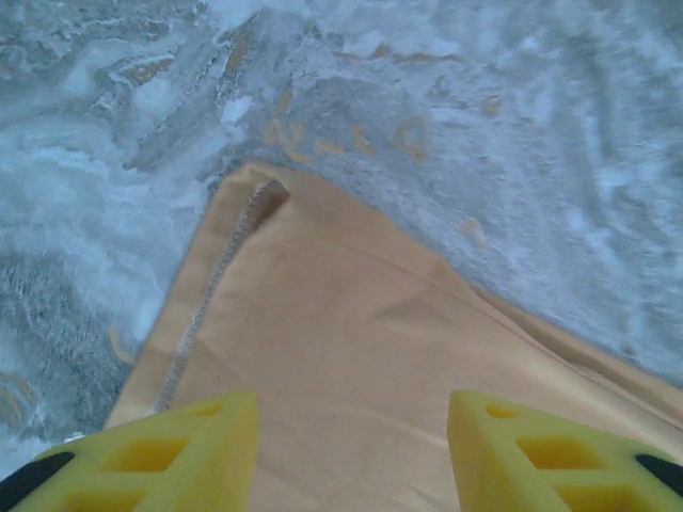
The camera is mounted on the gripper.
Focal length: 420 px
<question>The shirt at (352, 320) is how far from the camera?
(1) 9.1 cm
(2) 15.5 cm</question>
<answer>(2)</answer>
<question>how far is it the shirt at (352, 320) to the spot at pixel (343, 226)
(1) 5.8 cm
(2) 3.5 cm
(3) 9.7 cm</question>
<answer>(2)</answer>
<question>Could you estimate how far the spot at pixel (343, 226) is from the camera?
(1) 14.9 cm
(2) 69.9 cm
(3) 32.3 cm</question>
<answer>(1)</answer>
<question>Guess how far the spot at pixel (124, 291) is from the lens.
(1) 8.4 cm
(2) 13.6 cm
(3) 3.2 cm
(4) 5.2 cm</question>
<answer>(2)</answer>
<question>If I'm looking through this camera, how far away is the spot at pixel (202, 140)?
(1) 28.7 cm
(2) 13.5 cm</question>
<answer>(2)</answer>
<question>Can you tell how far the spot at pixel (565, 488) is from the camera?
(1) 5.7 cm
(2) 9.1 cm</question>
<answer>(1)</answer>
